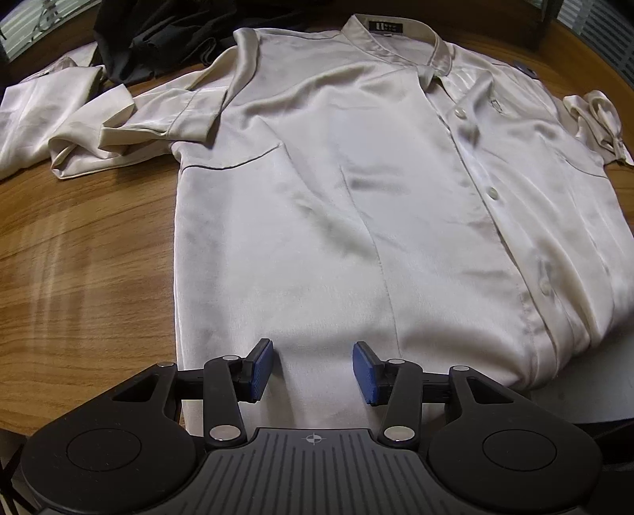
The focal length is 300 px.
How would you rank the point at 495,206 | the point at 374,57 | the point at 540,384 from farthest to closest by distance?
the point at 374,57 → the point at 495,206 → the point at 540,384

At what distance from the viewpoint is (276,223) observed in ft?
0.572

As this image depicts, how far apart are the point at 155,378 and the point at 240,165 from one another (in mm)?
155

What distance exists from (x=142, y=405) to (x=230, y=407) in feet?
0.079

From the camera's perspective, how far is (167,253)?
17.6cm

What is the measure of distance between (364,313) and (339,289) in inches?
0.71

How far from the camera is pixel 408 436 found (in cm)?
5.7

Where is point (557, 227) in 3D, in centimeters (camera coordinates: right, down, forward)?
(19.7, -3.5, 18.6)

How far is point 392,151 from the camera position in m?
0.204

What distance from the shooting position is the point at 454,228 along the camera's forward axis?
0.581 ft

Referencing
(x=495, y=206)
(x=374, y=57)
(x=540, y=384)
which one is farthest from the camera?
(x=374, y=57)

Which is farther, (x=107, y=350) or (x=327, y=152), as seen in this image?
(x=327, y=152)

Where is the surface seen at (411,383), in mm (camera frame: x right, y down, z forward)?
(28, 35, 83)

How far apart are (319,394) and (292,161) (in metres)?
0.150

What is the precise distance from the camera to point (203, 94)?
228mm

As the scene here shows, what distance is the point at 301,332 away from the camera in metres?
0.149

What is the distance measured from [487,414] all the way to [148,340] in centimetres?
17.1

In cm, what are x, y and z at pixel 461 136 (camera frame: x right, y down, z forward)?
(12.5, -11.7, 22.2)

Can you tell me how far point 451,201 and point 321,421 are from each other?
0.159 m

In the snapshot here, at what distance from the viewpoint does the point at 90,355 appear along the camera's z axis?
5.57 inches

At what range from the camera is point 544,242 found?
176mm

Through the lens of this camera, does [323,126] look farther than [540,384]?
Yes

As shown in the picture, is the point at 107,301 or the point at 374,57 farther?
the point at 374,57
